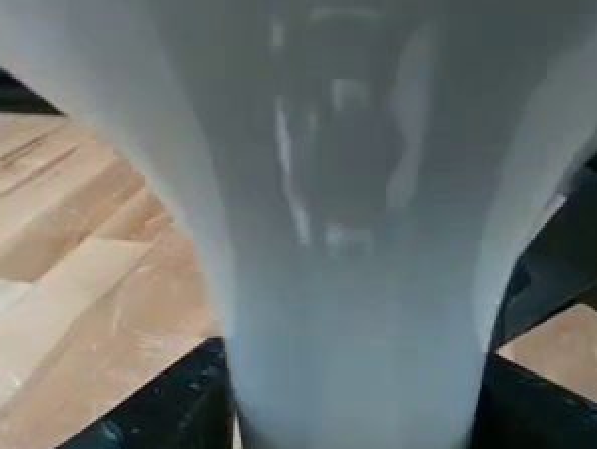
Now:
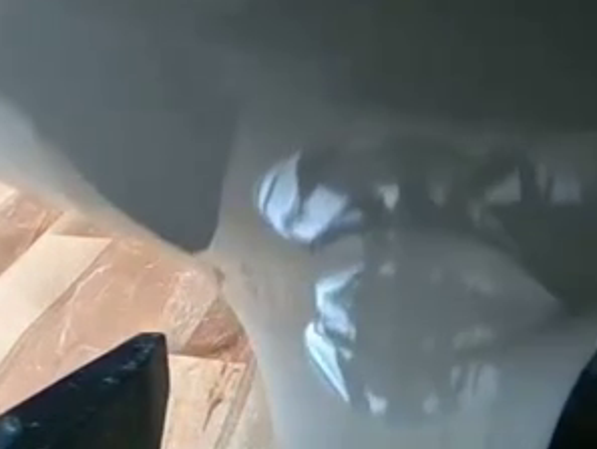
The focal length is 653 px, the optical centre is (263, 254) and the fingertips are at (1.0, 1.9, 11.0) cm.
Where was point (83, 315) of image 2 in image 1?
[131, 306]
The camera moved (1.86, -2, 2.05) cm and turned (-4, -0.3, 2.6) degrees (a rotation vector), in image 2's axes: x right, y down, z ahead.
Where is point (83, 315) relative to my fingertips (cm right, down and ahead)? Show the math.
Match in image 1: (131, 306)
Lens distortion: small
Without the rotation = (131, 306) rotated by (4, 0.3, -2.6) degrees = (136, 266)
Disparity in x = 136 - 83 = 53 px
Pixels from centre = 136 - 263 = -127 px
Depth = (focal length * move right - pixels from centre * move ahead) / disparity = (653 * 1.86 - (-127) * 2.05) / 53 = (1214.58 - (-260.35)) / 53 = 1474.93 / 53 = 27.8 cm
Right of the camera = (x - centre x) * depth / focal length = (83 - 263) * 27.8 / 653 = -7.7 cm
Down from the camera = (y - centre y) * depth / focal length = (315 - 254) * 27.8 / 653 = 2.6 cm
From the fingertips = (right, down, depth) - fingertips = (-7.7, 2.6, 27.8) - (1.0, 1.9, 11.0) = (-8.7, 0.7, 16.8) cm
Between the fingers? no
